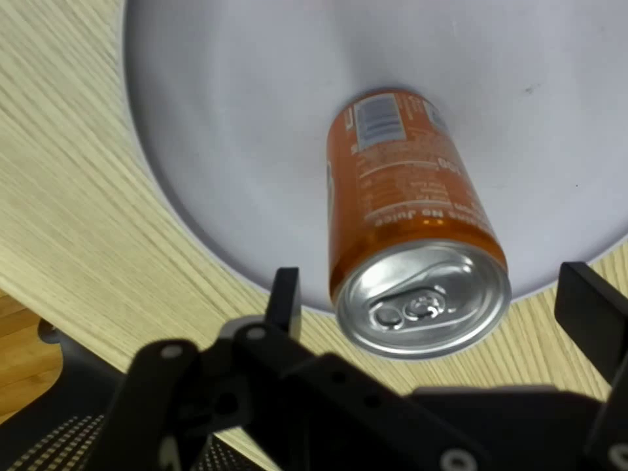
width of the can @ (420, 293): 5.0 cm.
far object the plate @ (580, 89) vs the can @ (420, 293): The plate.
